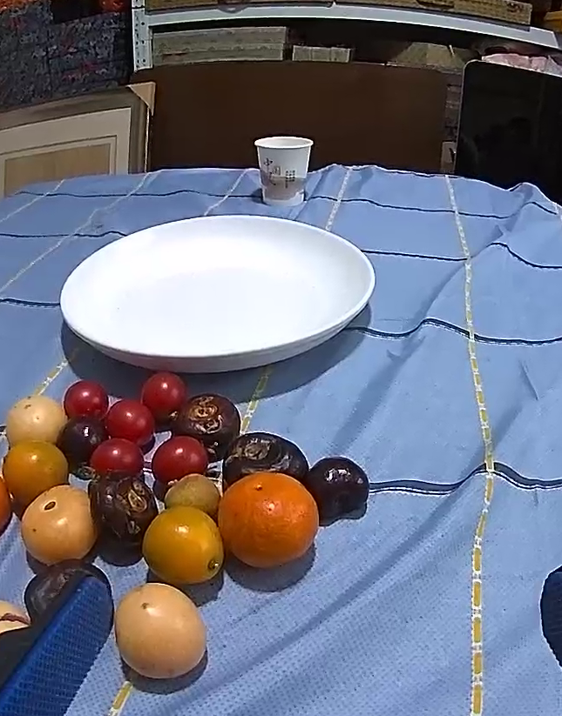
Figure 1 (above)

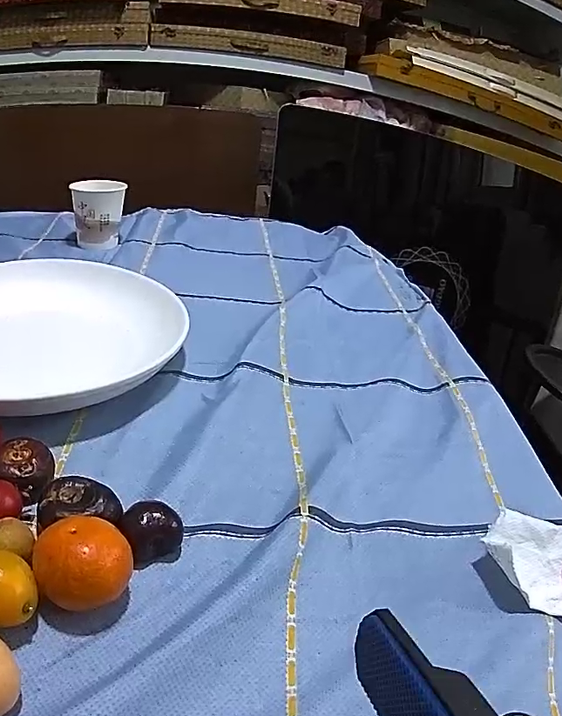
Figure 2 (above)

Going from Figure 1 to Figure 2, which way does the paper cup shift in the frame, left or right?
left
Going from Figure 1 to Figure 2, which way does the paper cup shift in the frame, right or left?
left
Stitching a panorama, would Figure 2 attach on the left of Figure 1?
no
